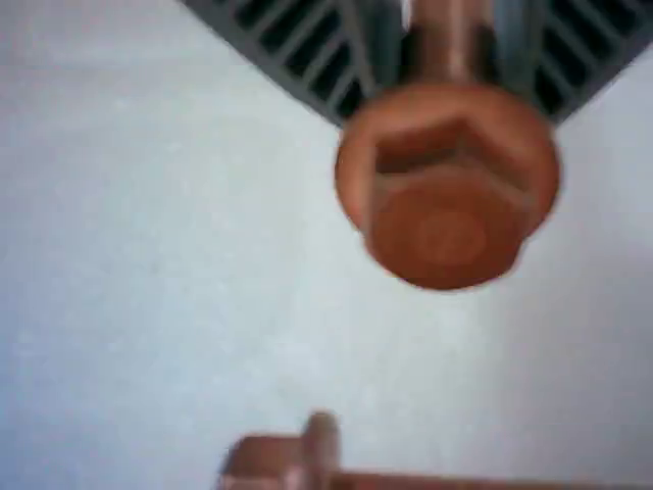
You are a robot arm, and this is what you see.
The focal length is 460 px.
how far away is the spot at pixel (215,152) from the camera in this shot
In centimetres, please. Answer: 12.4 cm
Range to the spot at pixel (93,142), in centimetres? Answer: 12.1 cm
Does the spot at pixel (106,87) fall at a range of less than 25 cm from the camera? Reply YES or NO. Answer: YES
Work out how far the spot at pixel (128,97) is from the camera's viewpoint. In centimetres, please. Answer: 11.3 cm
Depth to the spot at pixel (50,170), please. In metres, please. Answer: 0.127 m
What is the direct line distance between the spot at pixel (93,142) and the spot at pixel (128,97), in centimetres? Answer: 1.7 cm
